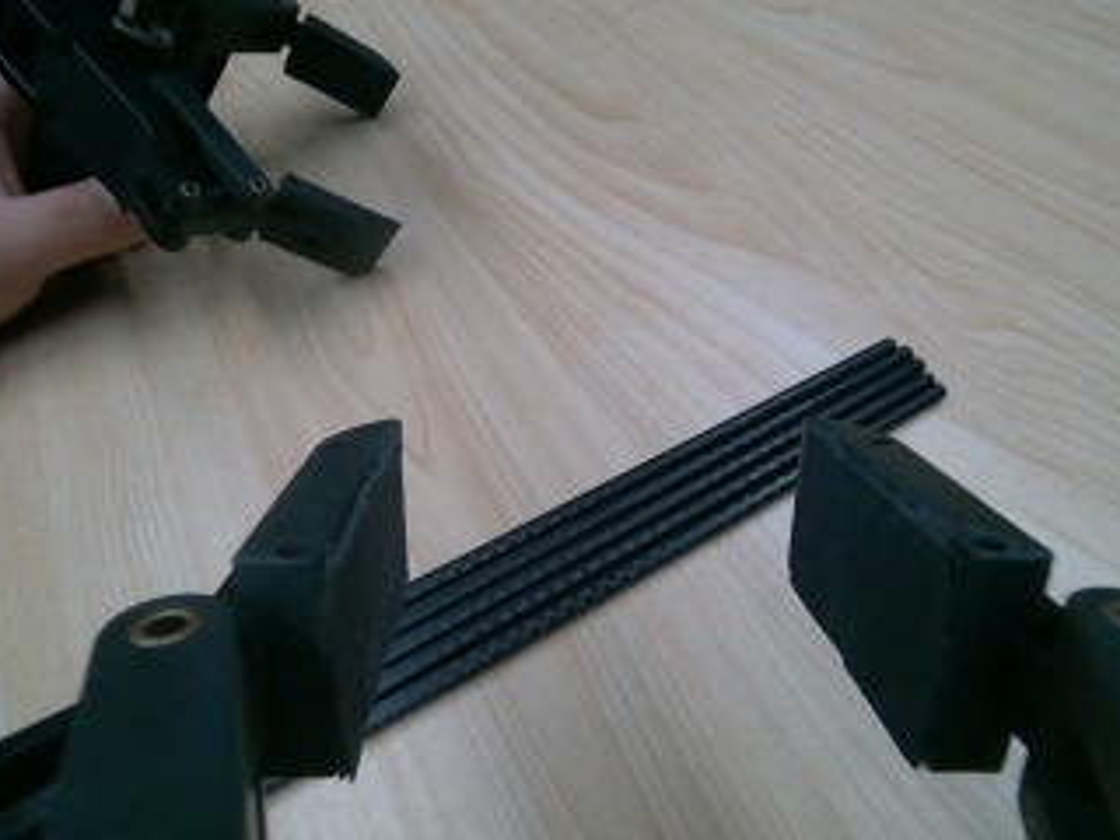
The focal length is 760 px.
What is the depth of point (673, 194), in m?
0.260
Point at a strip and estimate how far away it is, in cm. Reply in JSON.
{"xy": [670, 509], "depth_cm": 18.9}
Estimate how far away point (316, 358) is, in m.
0.239
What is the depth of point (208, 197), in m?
0.214
